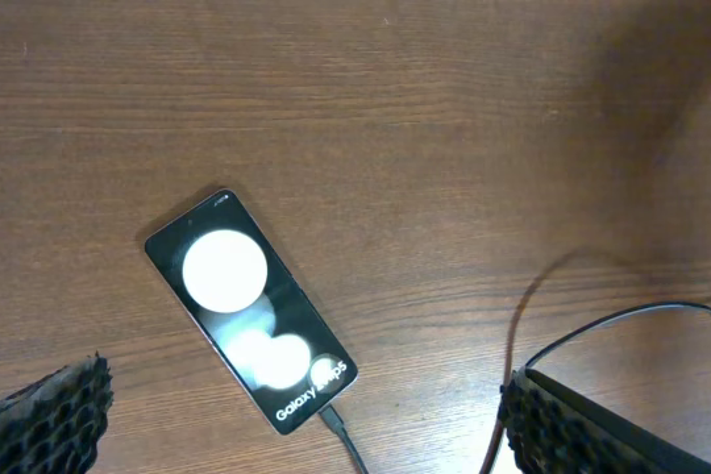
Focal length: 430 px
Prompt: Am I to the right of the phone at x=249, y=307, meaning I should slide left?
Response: yes

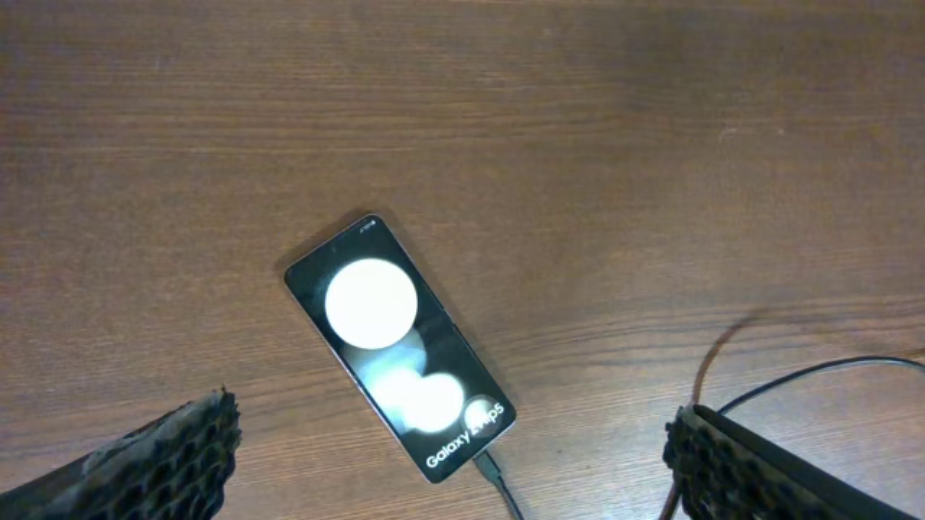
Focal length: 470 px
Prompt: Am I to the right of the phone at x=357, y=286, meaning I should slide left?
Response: yes

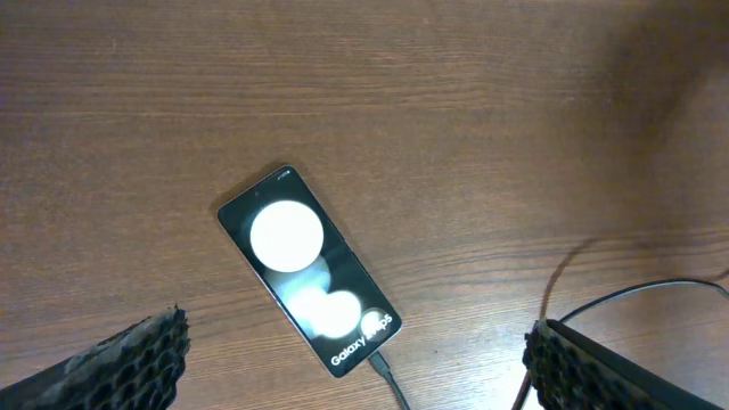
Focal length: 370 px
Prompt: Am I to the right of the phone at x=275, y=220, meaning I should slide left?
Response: yes

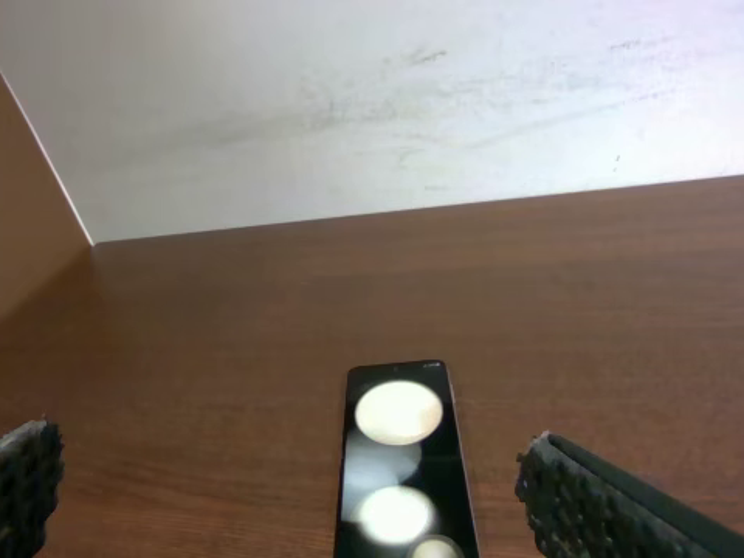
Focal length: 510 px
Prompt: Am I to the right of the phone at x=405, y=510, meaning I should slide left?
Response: no

